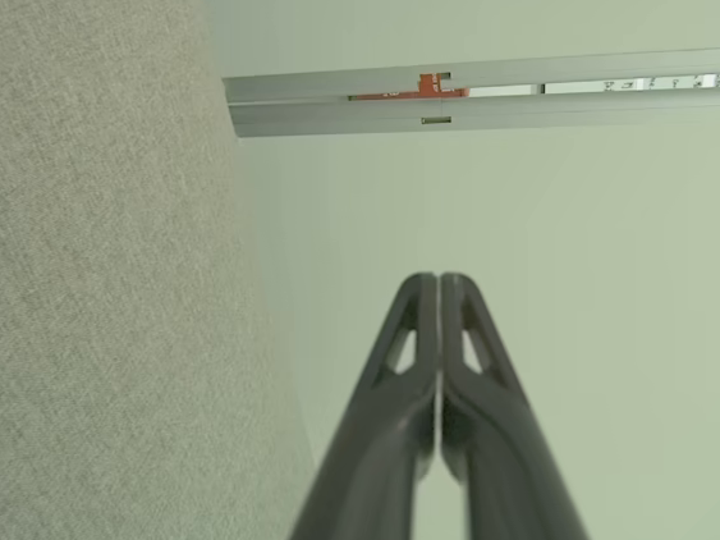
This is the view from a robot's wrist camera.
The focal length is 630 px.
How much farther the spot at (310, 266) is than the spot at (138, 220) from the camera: 59.2 centimeters.
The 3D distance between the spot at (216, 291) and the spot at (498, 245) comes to 52.8 centimeters.
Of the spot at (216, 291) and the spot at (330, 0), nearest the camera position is the spot at (216, 291).
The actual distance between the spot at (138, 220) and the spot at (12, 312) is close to 8.3 centimeters.
